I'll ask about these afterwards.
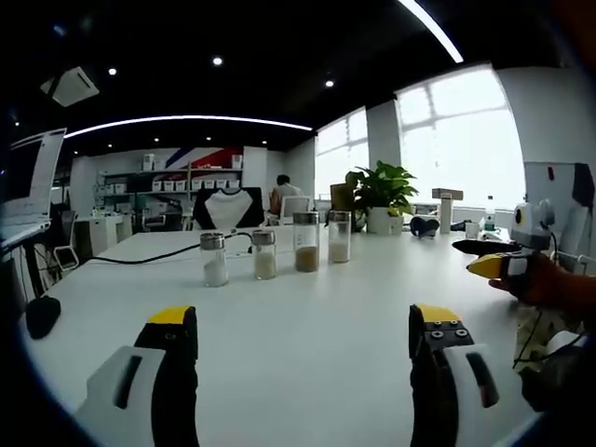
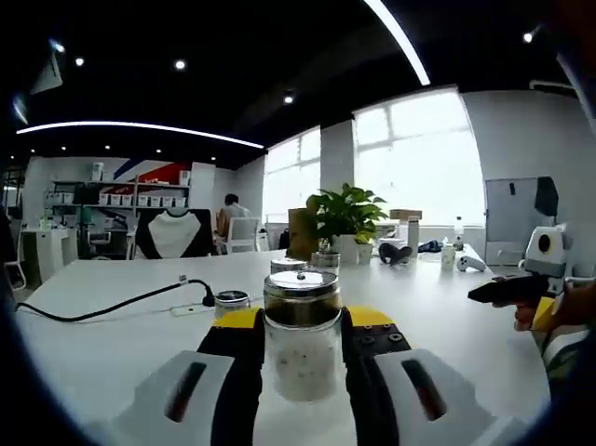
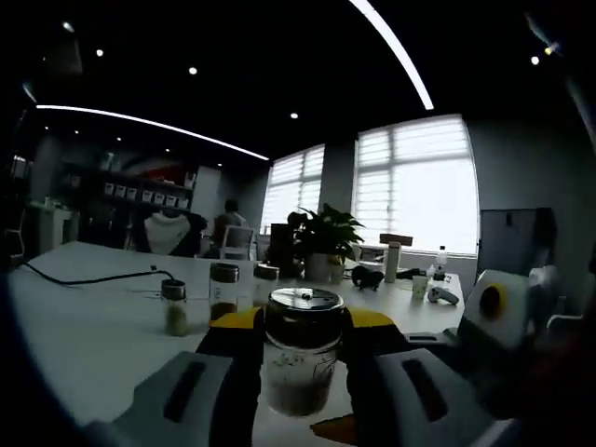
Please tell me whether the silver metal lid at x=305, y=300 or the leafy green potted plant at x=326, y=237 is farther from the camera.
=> That would be the leafy green potted plant.
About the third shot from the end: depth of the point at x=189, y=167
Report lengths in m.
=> The point at x=189, y=167 sits about 4.06 m away.
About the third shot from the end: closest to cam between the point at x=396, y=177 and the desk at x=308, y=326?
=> The desk at x=308, y=326, it seems.
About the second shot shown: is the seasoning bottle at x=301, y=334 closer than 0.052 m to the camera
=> No
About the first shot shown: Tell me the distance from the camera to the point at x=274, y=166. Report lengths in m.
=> Somewhere near 5.37 m.
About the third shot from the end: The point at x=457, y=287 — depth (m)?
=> Approximately 0.26 m.
